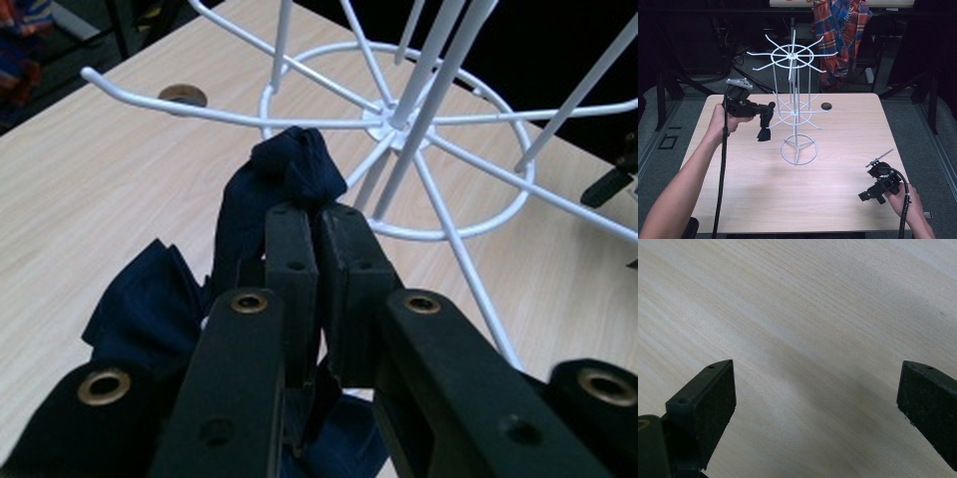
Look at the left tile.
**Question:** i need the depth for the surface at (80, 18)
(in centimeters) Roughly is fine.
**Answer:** about 133 cm

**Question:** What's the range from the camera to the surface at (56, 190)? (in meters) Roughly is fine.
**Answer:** about 0.34 m

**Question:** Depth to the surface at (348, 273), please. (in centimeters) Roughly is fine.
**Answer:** about 8 cm

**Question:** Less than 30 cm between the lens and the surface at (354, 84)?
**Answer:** no

